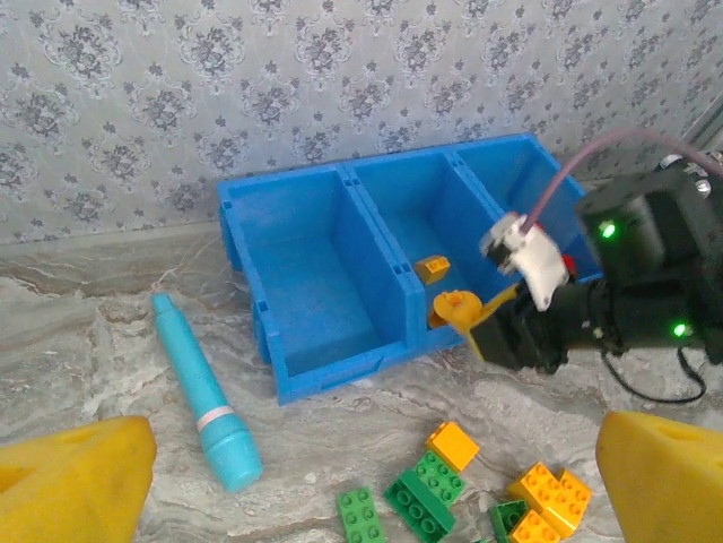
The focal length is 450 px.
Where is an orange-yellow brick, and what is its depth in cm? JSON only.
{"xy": [433, 268], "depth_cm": 57.3}
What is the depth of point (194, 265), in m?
0.560
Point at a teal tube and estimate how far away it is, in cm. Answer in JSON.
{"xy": [227, 440], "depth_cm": 39.9}
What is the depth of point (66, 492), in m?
0.069
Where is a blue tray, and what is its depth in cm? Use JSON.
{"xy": [328, 240], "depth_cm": 61.0}
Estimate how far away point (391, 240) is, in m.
0.486
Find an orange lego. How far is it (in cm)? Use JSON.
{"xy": [453, 446], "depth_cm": 44.3}
